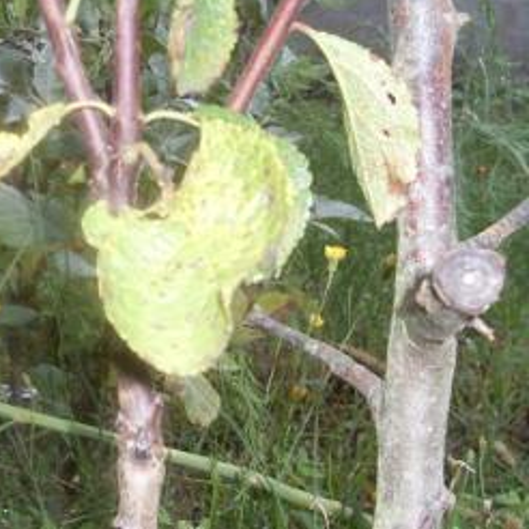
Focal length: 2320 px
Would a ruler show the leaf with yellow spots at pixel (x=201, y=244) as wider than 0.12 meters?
no
